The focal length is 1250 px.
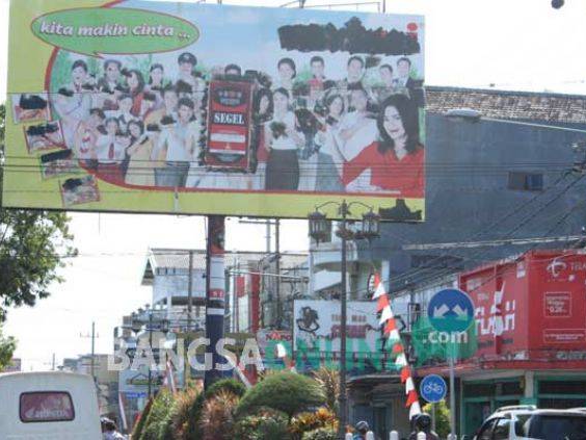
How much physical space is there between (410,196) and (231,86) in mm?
6263

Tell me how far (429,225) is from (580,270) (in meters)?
19.2

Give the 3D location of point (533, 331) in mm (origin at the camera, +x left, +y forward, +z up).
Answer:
(-6738, 35015, -3114)

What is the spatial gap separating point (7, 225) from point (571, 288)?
17180mm

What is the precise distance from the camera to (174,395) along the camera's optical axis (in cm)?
3895

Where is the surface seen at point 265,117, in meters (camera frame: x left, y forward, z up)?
(0.82, 37.25, 3.06)

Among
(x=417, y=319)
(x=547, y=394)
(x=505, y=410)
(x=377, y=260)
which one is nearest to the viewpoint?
(x=505, y=410)

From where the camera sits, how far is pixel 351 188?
37.2 meters

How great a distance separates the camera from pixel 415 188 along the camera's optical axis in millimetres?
37460

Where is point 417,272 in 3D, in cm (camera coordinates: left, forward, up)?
(-535, 5386, -224)

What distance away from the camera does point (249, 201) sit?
36.9 metres

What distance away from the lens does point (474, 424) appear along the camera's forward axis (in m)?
40.4

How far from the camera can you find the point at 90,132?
3648 centimetres

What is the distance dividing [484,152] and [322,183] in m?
18.3

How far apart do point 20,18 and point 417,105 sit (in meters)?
12.1

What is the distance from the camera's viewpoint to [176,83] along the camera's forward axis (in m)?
37.0

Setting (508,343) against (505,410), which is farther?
(508,343)

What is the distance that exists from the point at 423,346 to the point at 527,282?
7087 millimetres

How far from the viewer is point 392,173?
37368mm

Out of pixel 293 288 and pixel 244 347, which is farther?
pixel 293 288

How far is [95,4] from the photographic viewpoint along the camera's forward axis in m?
37.1

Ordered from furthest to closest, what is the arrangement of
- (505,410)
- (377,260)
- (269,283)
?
(269,283)
(377,260)
(505,410)

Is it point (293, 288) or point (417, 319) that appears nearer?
point (417, 319)
